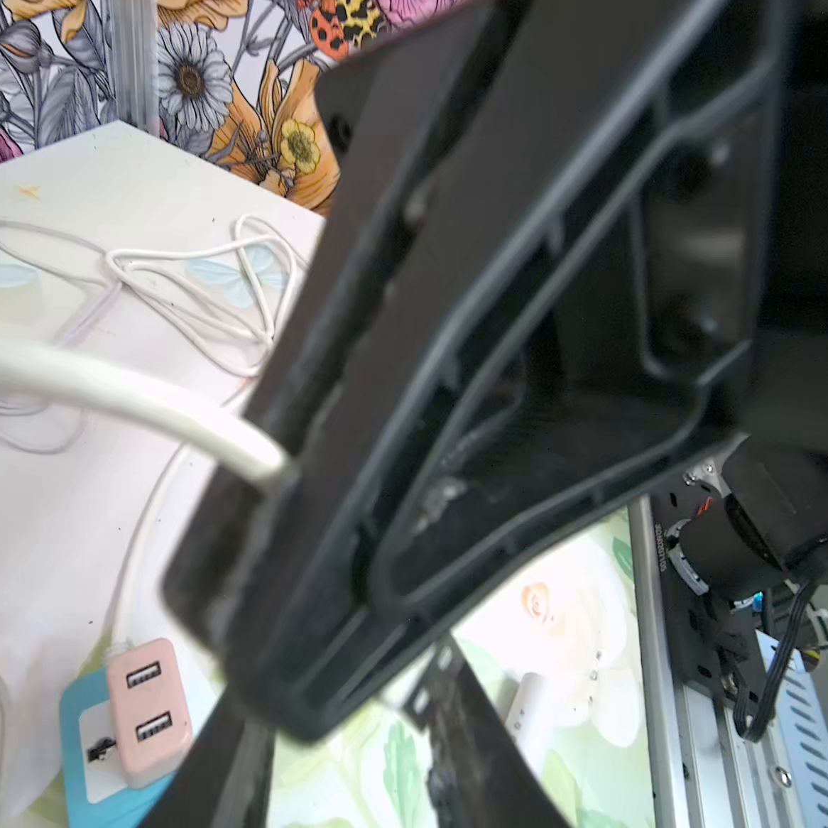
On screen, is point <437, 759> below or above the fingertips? Point <437, 759> appears below the fingertips in the picture.
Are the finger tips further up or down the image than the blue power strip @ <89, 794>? The finger tips are further up in the image.
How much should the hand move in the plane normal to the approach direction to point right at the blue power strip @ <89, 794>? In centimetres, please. Go 11.1 cm left and 14.4 cm down.
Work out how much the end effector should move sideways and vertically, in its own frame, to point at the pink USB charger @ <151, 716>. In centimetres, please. It's 7.9 cm left and 10.2 cm down.
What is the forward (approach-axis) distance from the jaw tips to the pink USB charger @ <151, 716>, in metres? That'd be 0.049 m.
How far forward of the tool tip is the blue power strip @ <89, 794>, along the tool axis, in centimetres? Around 4.4 cm to go.
